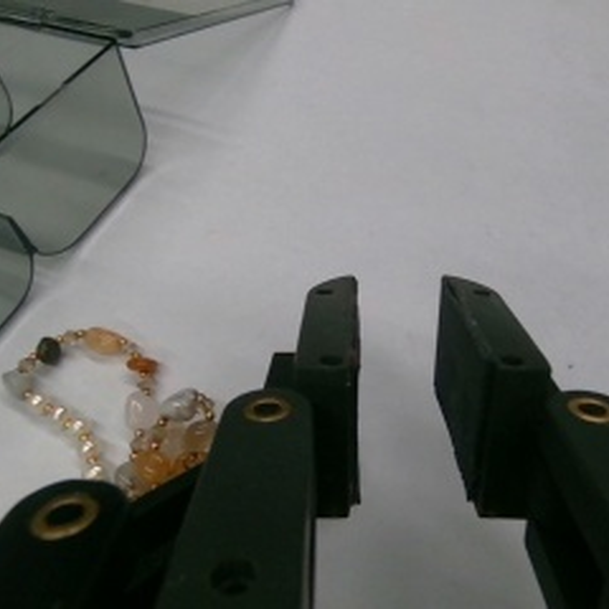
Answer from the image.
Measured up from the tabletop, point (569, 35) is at zero centimetres.
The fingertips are four centimetres off the tabletop.
